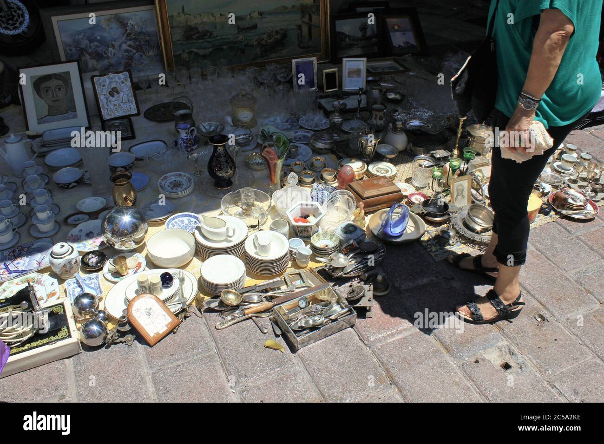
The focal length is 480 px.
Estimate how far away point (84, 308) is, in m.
3.32
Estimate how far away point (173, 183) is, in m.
4.69
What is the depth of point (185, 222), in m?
4.23
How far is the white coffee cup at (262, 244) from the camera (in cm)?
372.3
